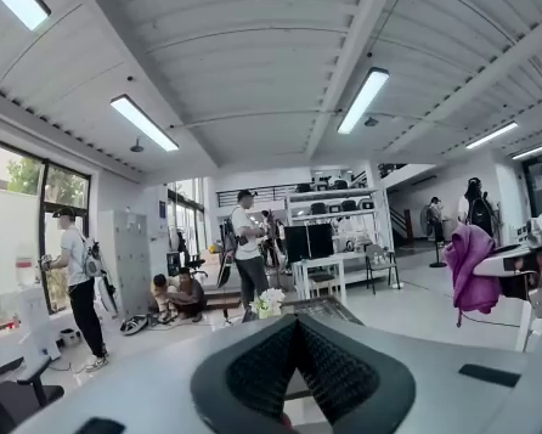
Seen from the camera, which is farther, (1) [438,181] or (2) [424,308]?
(1) [438,181]

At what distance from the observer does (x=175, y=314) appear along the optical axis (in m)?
2.749

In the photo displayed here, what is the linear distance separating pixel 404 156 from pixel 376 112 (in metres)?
2.113

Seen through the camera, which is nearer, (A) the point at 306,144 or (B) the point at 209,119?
(B) the point at 209,119

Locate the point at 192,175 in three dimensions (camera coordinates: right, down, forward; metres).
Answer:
(-1.728, -0.907, 3.916)

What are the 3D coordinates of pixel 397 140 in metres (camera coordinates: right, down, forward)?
(2.706, -1.704, 3.282)

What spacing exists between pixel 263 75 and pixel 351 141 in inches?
94.48

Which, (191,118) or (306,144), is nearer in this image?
(191,118)

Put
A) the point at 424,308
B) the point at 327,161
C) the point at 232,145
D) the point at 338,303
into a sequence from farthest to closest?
the point at 327,161
the point at 232,145
the point at 424,308
the point at 338,303

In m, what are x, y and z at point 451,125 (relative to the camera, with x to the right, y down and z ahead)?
(3.427, -1.838, 2.383)

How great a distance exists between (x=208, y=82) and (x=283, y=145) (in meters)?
1.978

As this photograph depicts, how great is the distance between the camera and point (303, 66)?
168.6cm

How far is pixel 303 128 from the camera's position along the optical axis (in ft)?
9.757

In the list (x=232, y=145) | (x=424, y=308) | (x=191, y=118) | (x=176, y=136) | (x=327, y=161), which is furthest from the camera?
(x=327, y=161)

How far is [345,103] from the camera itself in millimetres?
2314

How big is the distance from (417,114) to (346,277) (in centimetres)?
329.1

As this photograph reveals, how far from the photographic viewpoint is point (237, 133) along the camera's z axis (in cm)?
299.1

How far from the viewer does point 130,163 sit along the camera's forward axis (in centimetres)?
335.9

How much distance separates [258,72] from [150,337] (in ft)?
11.607

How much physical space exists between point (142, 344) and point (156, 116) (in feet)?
9.781

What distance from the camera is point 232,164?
3.915 m

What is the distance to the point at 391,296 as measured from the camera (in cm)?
239.5

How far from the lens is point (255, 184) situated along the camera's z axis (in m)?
5.185
